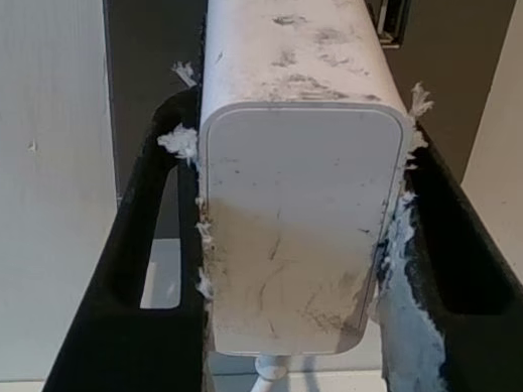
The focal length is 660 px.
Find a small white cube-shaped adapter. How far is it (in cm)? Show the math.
Position in the image: (304, 119)
Edge pixels: (199, 160), (405, 160)
Span in pixels = 405 − 199 = 206 px
Real span ≈ 2.9 cm
Distance from the camera = focal length × real span / span in pixels = 660 × 2.9 / 206 = 9.3 cm
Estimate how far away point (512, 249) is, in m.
0.178
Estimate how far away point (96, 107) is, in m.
0.148
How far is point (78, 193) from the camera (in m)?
0.162
